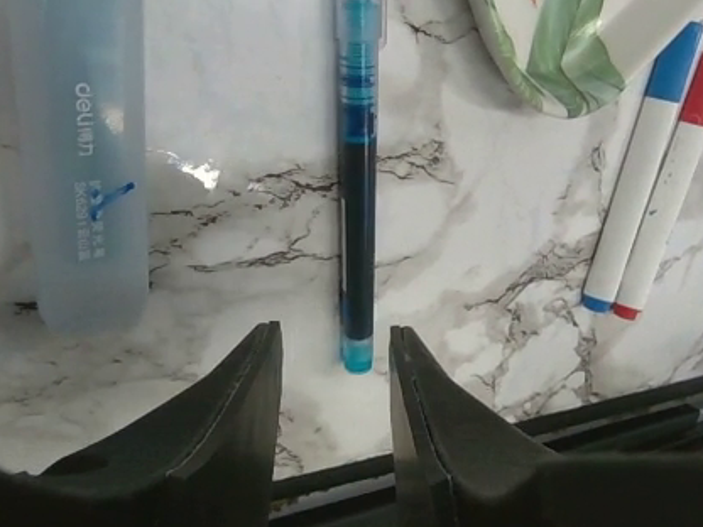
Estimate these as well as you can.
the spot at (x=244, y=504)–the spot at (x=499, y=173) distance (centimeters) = 15.5
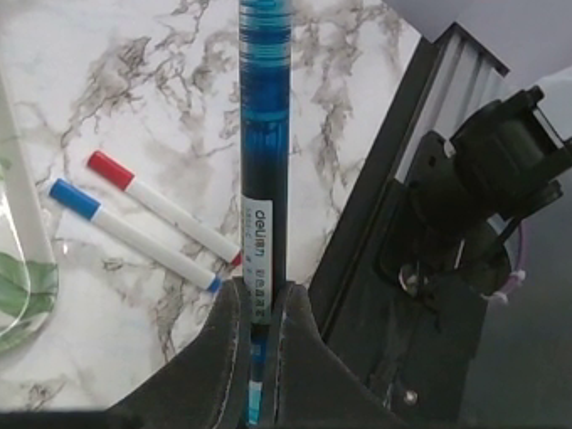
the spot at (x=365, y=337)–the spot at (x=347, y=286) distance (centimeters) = 4.1
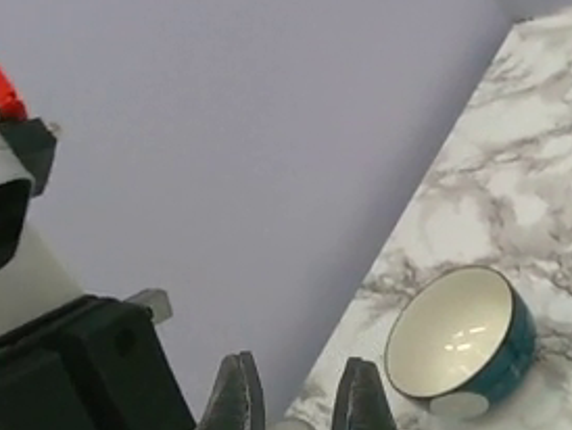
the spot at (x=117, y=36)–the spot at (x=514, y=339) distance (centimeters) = 41.4
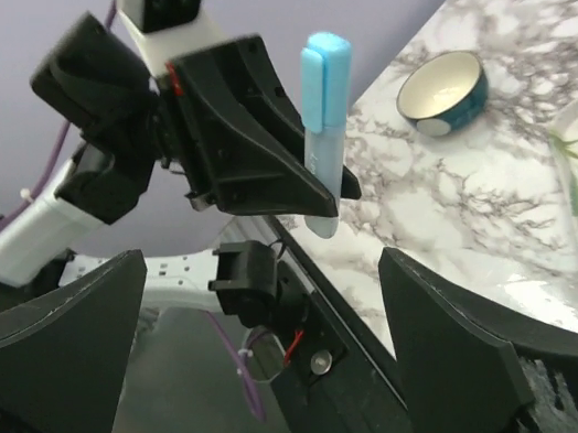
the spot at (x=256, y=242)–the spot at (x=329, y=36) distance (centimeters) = 35.2
